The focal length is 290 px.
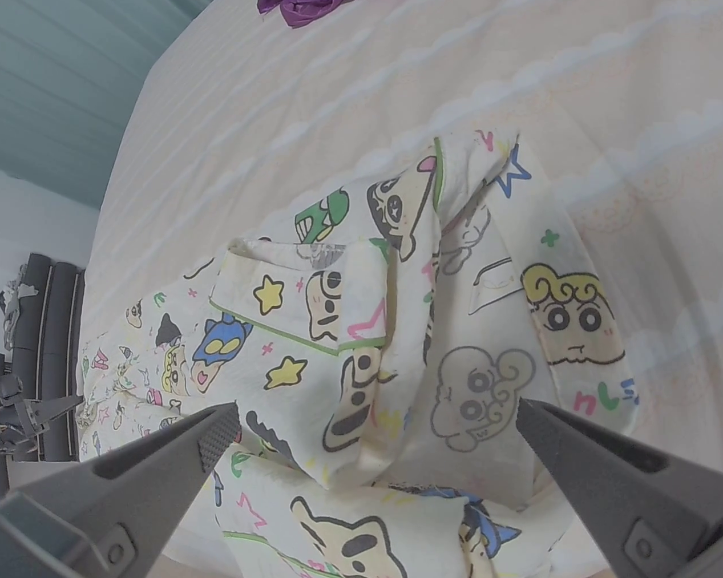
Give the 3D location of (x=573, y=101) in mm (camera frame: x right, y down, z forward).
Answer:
(110, -95, 113)

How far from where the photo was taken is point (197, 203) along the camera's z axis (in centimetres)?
27.4

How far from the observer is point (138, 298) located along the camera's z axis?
12.21 inches

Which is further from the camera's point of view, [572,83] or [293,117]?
[293,117]

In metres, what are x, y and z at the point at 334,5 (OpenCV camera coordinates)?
(-0.033, -0.313, 0.243)

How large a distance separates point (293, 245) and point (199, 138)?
0.27 meters

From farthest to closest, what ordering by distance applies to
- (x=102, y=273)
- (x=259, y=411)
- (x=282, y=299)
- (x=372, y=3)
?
1. (x=102, y=273)
2. (x=372, y=3)
3. (x=282, y=299)
4. (x=259, y=411)

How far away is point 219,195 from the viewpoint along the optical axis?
252 millimetres

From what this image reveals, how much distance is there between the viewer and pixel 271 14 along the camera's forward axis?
0.34m

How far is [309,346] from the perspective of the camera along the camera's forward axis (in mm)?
148

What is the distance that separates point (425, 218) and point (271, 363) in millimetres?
107

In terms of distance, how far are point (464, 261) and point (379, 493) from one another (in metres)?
0.10

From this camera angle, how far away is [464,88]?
148 mm

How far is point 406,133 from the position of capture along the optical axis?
162mm

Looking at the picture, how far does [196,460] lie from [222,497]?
115 millimetres

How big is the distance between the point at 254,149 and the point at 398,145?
0.483 feet

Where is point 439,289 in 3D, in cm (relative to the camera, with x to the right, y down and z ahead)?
(3.6, 0.0, 13.5)

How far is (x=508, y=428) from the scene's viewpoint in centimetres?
10.7

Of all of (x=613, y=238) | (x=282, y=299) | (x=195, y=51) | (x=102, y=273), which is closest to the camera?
(x=613, y=238)

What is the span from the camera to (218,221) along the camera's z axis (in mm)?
243

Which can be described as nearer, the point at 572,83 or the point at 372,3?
the point at 572,83

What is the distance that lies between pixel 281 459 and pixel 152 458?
0.11m

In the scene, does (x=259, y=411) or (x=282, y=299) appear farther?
(x=282, y=299)
